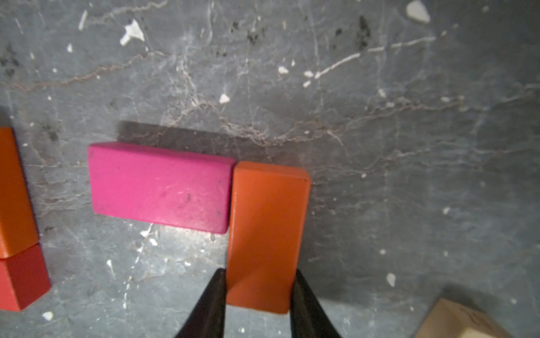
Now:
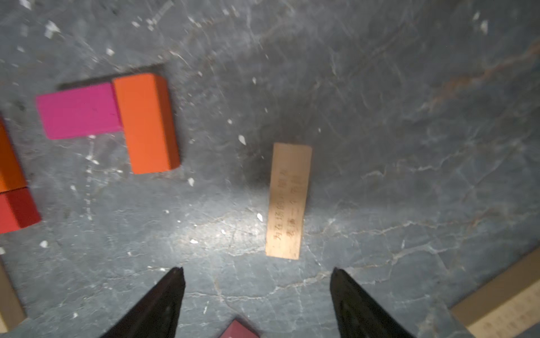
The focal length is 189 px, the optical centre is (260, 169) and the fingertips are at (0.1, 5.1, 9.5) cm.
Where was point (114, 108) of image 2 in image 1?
[223, 205]
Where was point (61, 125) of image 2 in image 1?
[121, 200]
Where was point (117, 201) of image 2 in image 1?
[173, 297]
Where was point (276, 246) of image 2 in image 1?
out of view
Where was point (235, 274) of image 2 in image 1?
out of view
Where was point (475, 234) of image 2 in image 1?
out of view
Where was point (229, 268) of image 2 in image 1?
out of view
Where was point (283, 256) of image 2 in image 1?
out of view
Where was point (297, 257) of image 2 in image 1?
out of view
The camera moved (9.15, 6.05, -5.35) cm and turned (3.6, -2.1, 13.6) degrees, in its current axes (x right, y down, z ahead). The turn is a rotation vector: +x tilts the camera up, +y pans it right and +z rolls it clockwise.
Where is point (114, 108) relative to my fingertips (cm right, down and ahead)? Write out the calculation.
Same point in image 1: (223, 205)
Lens distortion: small
Corrected for the turn = (223, 205) rotated by (-3.6, 2.1, -13.6) degrees = (241, 224)
Shift in x = 241 - 114 = 127 px
Pixels from centre = 241 - 260 = -19 px
Depth = (focal length · move right - pixels from centre · move ahead) / shift = (189 · 9.15 - (-19) · (-5.35)) / 127 = (1729.35 - 101.65) / 127 = 1627.7 / 127 = 12.8 cm
Right of the camera ≈ -9.9 cm
Down from the camera ≈ -3.8 cm
Offset = (right, down, depth) - fingertips = (-9.9, -3.8, 12.8) - (0.1, 5.1, 9.5) = (-10.0, -8.9, 3.3) cm
Between the fingers? no
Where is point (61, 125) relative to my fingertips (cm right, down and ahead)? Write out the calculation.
Same point in image 1: (121, 200)
Lens distortion: small
Corrected for the turn = (121, 200) rotated by (-3.6, 2.1, -13.6) degrees = (141, 242)
Shift in y = 242 - 125 = 117 px
Pixels from centre = 242 - 169 = 73 px
Depth = (focal length · move down - pixels from centre · move ahead) / shift = (189 · 6.05 - 73 · (-5.35)) / 117 = (1143.45 - (-390.55)) / 117 = 1534 / 117 = 13.1 cm
Right of the camera = (x - centre x) · depth / focal length = (61 - 260) · 13.1 / 189 = -13.8 cm
Down from the camera = (y - centre y) · depth / focal length = (125 - 169) · 13.1 / 189 = -3.0 cm
Offset = (right, down, depth) - fingertips = (-13.8, -3.0, 13.1) - (0.1, 5.1, 9.5) = (-13.9, -8.1, 3.6) cm
Between the fingers? no
